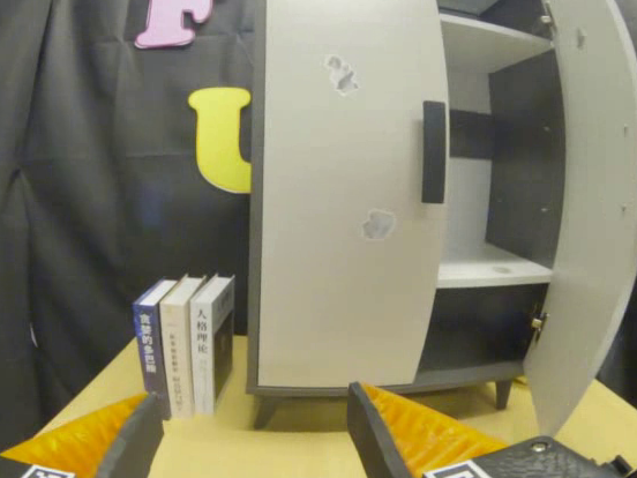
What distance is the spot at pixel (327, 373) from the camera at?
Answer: Roughly 54 cm from the viewpoint.
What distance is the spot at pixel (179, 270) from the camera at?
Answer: Roughly 95 cm from the viewpoint.
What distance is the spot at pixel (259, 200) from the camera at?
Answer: Roughly 48 cm from the viewpoint.
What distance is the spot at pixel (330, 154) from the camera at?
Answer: Roughly 47 cm from the viewpoint.
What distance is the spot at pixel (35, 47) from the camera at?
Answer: Roughly 73 cm from the viewpoint.
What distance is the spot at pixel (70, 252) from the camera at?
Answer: Roughly 87 cm from the viewpoint.
